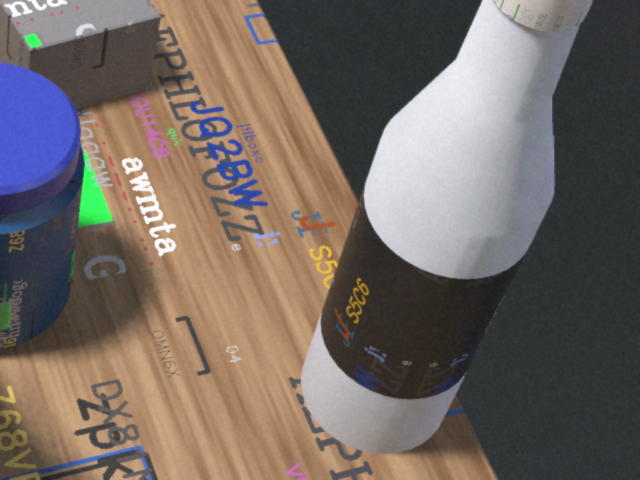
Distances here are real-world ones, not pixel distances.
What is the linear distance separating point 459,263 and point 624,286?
1029 mm

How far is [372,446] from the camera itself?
0.580m

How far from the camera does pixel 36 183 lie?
509 millimetres

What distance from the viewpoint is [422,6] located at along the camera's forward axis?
168.2cm

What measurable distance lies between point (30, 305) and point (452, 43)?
1150 mm

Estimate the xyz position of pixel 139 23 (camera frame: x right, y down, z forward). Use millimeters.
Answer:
(-77, -92, 639)

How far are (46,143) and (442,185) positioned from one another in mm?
142

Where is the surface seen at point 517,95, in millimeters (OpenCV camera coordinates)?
(59, -43, 449)

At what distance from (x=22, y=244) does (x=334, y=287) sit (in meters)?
0.112

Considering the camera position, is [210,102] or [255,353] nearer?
[255,353]

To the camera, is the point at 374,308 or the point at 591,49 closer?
the point at 374,308

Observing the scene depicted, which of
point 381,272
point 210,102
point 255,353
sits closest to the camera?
point 381,272

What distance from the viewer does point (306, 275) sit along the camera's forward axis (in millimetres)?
631

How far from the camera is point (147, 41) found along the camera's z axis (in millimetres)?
651

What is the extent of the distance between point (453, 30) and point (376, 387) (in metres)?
1.161

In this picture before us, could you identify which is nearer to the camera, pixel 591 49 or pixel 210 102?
pixel 210 102

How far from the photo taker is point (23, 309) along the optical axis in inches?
21.96

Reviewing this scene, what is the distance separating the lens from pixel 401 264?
0.498 m

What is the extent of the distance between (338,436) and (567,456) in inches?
31.61

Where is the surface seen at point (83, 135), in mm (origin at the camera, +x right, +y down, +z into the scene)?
(-103, -46, 654)

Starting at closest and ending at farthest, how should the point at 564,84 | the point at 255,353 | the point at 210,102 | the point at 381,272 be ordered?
the point at 381,272 → the point at 255,353 → the point at 210,102 → the point at 564,84

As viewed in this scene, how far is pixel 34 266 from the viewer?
1.771 ft

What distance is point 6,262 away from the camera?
1.739 ft
